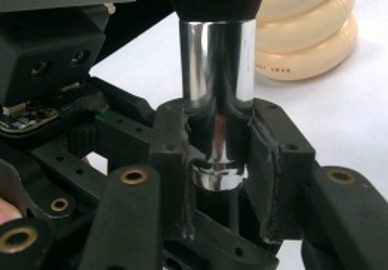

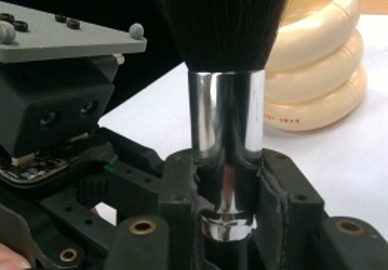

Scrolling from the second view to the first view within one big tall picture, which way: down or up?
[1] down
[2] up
[1] down
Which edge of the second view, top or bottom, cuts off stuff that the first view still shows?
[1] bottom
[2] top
[1] bottom
